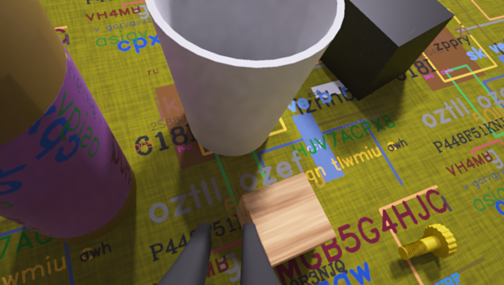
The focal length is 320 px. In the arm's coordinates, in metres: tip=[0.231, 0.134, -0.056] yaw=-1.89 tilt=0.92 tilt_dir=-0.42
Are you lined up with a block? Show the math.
Block: at (286, 218)
Where the gripper would land if it went straight down: (223, 248)
Gap right in the image ≈ 0.028 m
Gap up in the image ≈ 0.009 m
Image right, in the arm's axes = (cos(yaw), sin(yaw)) = (cos(-1.89), sin(-1.89)) = (-0.314, -0.949)
Image up, in the arm's axes = (-sin(yaw), cos(yaw)) = (0.949, -0.314)
Move = gap right × image right + gap up × image up = 0.028 × (-0.314, -0.949) + 0.009 × (0.949, -0.314) = (0.000, -0.029) m
New position = tip + move = (0.231, 0.134) + (0.000, -0.029) = (0.231, 0.105) m
Length of the move = √(0.000² + (-0.029)²) = 0.029 m
Lined up (within 0.02 m)? 0.029 ≥ 0.02, so no
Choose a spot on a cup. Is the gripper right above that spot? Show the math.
Cup: at (240, 88)
Where the gripper would land if it went straight down: (223, 248)
Gap right in the image ≈ 0.000 m
Gap up in the image ≈ 0.047 m
Image right, in the arm's axes = (cos(yaw), sin(yaw)) = (cos(-1.89), sin(-1.89)) = (-0.314, -0.949)
Image up, in the arm's axes = (-sin(yaw), cos(yaw)) = (0.949, -0.314)
Move = gap right × image right + gap up × image up = 0.000 × (-0.314, -0.949) + 0.047 × (0.949, -0.314) = (0.045, -0.015) m
New position = tip + move = (0.231, 0.134) + (0.045, -0.015) = (0.276, 0.119) m
Length of the move = √(0.045² + (-0.015)²) = 0.047 m
Lined up (within 0.02 m)? 0.047 ≥ 0.02, so no
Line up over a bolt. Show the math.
Bolt: at (431, 242)
Where the gripper would land if it went straight down: (223, 248)
Gap right in the image ≈ 0.120 m
Gap up in the image ≈ 0.005 m
Image right, in the arm's axes = (cos(yaw), sin(yaw)) = (cos(-1.89), sin(-1.89)) = (-0.314, -0.949)
Image up, in the arm's axes = (-sin(yaw), cos(yaw)) = (0.949, -0.314)
Move = gap right × image right + gap up × image up = 0.120 × (-0.314, -0.949) + 0.005 × (0.949, -0.314) = (-0.033, -0.115) m
New position = tip + move = (0.231, 0.134) + (-0.033, -0.115) = (0.198, 0.019) m
Length of the move = √((-0.033)² + (-0.115)²) = 0.120 m
Lined up before the move (within 0.02 m)? 0.120 ≥ 0.02, so no
